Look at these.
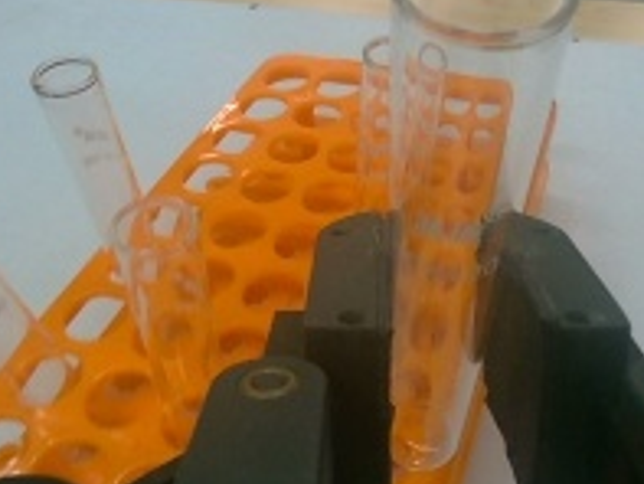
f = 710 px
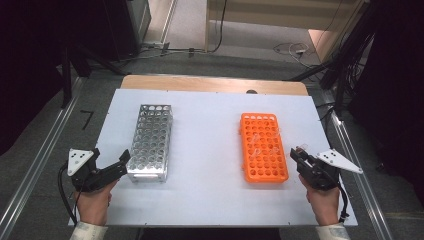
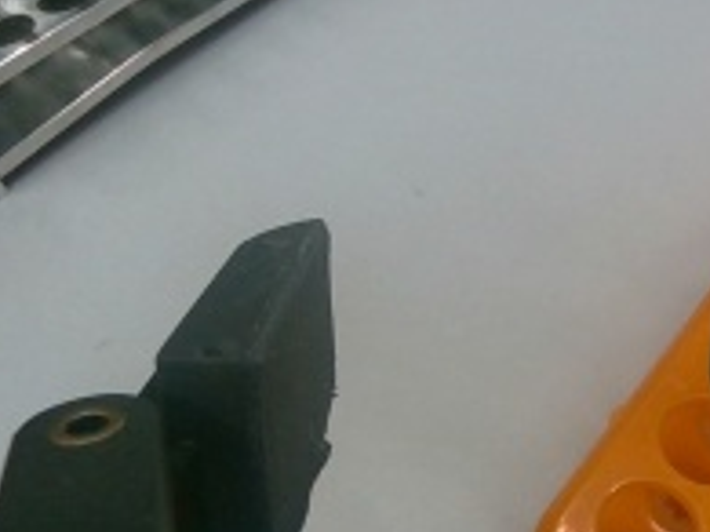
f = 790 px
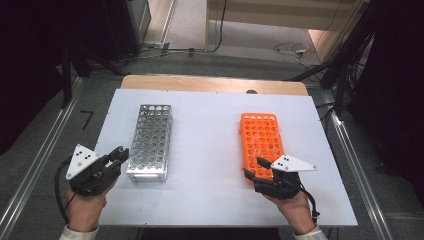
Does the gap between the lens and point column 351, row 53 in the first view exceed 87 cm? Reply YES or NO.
NO.
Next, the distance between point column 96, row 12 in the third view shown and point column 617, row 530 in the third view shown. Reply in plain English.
Around 26.0 cm, point to point.
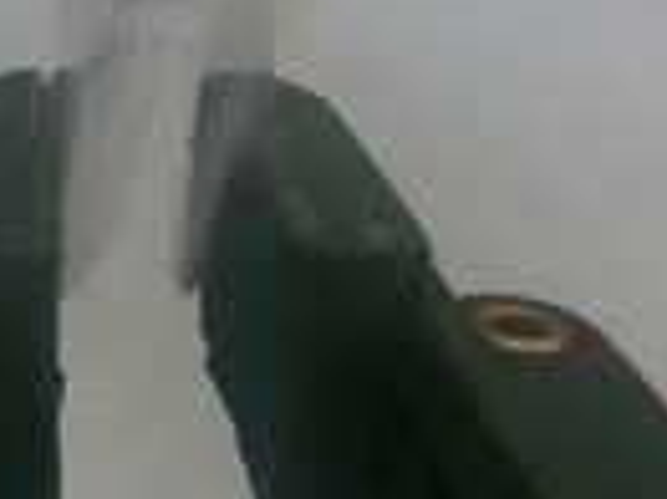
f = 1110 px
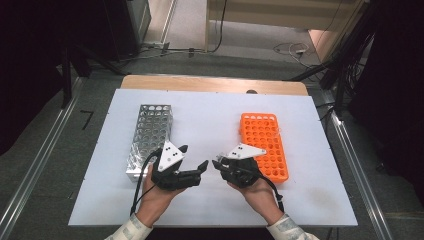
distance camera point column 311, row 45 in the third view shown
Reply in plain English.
Estimated at 34.2 cm.
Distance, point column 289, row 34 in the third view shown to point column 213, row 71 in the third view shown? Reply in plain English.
Around 3.6 cm.
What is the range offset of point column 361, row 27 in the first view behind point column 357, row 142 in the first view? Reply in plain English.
Depth difference is 17.7 cm.
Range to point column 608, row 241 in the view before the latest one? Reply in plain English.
I'd say 22.3 cm.
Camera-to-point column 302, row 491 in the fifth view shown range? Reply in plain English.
I'd say 8.5 cm.
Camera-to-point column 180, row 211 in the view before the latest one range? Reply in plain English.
Estimated at 8.7 cm.
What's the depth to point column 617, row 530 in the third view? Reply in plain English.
Somewhere near 14.3 cm.
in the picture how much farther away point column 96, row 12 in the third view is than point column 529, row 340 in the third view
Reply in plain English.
Depth difference is 8.0 cm.
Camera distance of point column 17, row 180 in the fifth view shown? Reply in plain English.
The depth is 8.2 cm.
